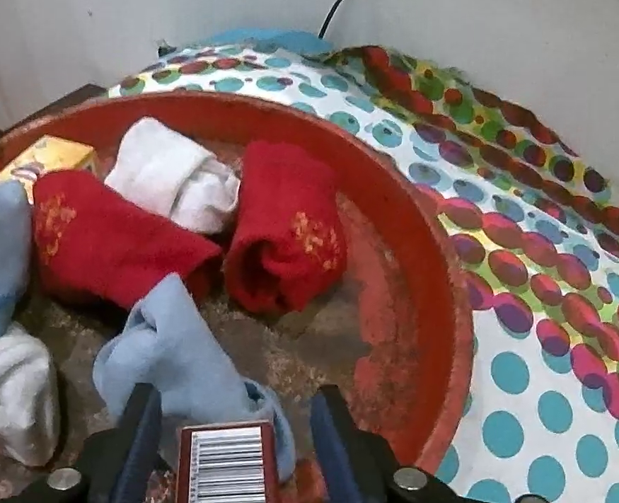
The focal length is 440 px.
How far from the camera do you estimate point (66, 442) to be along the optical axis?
0.512ft

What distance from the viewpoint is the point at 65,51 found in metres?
0.689

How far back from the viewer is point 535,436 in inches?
7.24

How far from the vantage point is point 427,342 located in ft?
0.659

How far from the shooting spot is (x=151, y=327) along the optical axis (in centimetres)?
14.9

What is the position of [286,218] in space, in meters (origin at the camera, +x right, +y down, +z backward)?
(-0.010, -0.015, -0.195)

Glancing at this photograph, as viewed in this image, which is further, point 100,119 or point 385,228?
point 100,119

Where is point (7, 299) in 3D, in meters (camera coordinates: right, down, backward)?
(-0.135, 0.020, -0.161)

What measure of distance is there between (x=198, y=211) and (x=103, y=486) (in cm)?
16.4

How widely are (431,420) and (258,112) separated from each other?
0.732ft

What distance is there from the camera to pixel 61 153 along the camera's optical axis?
245 millimetres

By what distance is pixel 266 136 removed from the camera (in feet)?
0.968

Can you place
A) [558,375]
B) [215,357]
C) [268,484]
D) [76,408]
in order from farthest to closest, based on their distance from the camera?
[558,375] > [76,408] > [215,357] > [268,484]

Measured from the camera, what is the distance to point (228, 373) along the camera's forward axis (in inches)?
5.47

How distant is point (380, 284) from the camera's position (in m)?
0.237

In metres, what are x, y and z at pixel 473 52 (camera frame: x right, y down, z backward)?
(0.150, -0.175, -0.338)

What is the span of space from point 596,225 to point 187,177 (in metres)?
0.315

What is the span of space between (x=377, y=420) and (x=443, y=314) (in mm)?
56

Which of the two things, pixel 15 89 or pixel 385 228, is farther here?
pixel 15 89

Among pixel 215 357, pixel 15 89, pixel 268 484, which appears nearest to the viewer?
pixel 268 484

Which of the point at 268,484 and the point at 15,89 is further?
the point at 15,89

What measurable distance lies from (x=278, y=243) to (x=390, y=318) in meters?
0.077

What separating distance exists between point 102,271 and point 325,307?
11.2 centimetres
